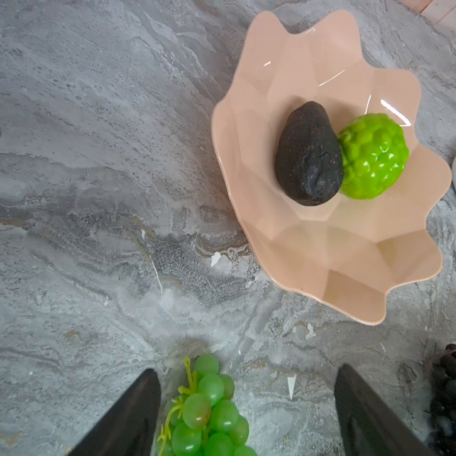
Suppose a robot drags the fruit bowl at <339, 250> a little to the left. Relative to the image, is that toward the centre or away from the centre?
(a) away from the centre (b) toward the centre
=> b
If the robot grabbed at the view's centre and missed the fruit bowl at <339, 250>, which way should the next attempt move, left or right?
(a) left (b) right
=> b
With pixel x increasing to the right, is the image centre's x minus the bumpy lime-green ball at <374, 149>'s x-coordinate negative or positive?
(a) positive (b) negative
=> b
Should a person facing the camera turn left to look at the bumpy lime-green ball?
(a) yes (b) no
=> a
